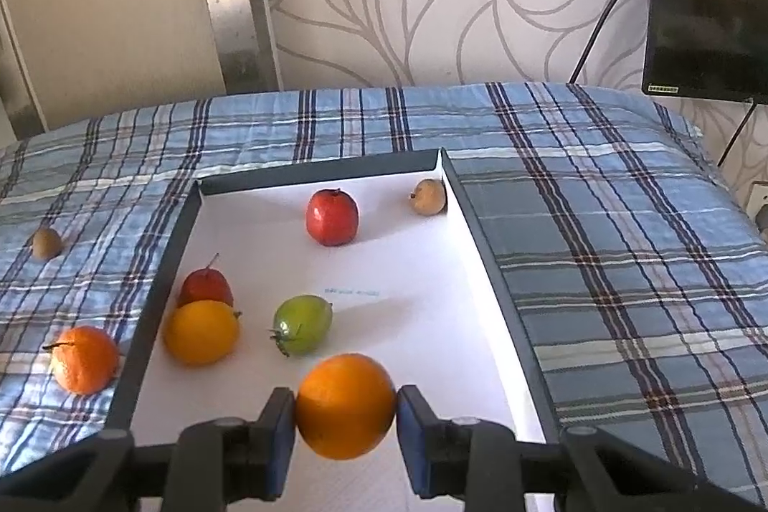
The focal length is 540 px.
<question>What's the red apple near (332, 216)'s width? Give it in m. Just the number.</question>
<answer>0.034</answer>
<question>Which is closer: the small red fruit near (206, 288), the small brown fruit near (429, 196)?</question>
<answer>small red fruit</answer>
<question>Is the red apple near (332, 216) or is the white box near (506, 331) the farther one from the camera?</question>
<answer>red apple</answer>
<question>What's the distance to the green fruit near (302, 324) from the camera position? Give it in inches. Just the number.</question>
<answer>10.0</answer>
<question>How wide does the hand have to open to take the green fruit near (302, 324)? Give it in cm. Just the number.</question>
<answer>2.8</answer>
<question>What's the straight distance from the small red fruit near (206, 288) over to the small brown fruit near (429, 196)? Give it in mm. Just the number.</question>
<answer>155</answer>
